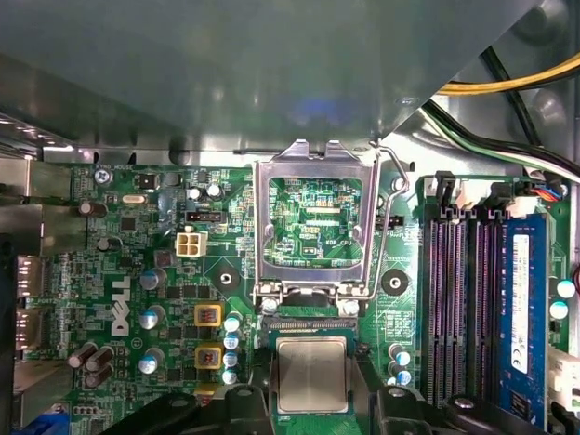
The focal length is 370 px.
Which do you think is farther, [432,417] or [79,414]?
[79,414]

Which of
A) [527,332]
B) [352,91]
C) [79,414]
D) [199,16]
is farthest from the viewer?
[79,414]

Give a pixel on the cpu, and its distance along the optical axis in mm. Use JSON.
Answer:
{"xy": [311, 374], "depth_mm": 155}

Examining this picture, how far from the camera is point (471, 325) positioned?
0.159m

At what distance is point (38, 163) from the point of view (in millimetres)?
142

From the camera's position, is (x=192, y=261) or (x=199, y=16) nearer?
(x=199, y=16)

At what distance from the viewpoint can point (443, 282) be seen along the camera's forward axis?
0.529 ft

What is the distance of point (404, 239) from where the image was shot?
0.165 metres

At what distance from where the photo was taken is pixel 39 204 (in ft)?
0.440

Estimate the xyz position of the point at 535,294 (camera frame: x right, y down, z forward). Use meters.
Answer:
(0.092, 0.029, 0.136)

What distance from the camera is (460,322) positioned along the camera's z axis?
160mm

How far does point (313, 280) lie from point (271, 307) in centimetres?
2.2

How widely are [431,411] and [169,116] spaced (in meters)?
0.120

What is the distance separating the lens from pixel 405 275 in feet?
0.540

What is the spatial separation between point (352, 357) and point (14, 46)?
5.74 inches

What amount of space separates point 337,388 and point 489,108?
149 millimetres

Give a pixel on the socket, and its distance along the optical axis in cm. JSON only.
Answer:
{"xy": [309, 323], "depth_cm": 15.9}

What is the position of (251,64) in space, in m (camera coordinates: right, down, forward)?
(-0.008, -0.033, 0.079)

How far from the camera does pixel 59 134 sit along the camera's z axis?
14.8 centimetres
